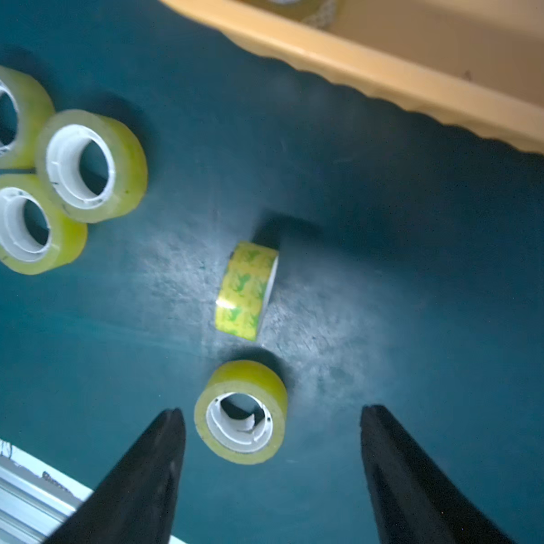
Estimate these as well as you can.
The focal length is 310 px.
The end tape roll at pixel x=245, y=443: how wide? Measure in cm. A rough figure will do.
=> Roughly 5 cm.
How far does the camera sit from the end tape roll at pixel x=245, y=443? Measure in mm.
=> That's 166 mm.
